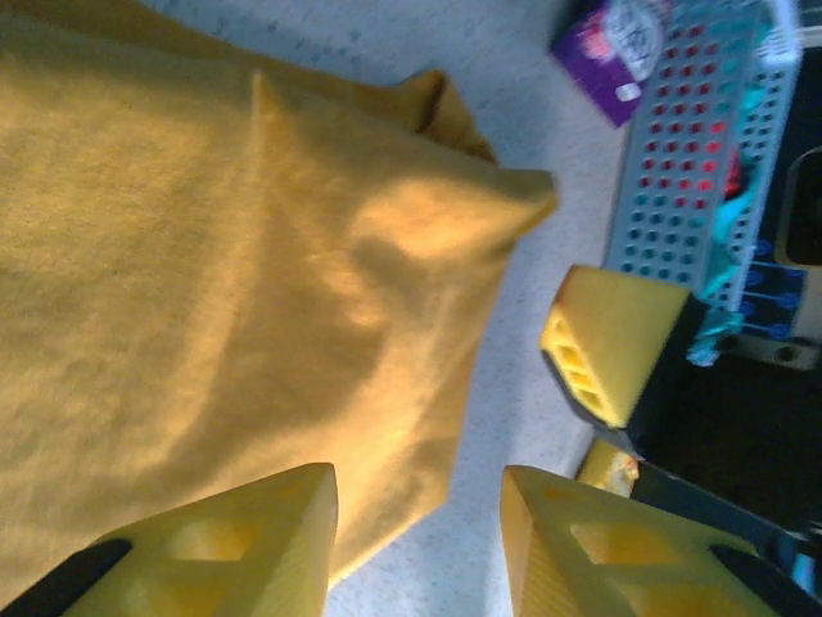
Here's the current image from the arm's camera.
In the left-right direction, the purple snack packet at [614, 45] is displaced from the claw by 125 millimeters right.
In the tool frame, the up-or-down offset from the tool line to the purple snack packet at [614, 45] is 78 millimeters up.
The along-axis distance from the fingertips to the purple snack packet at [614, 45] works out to 297 millimeters.
